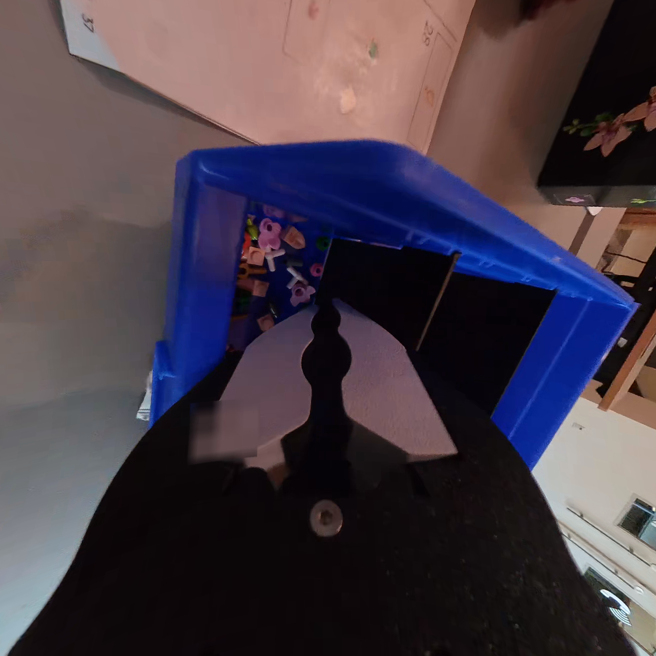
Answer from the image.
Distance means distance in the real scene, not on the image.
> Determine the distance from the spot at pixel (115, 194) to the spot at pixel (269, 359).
0.087 m
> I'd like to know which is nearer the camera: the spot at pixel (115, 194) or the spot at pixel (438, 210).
the spot at pixel (438, 210)
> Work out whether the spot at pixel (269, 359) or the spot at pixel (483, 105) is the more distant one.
the spot at pixel (483, 105)
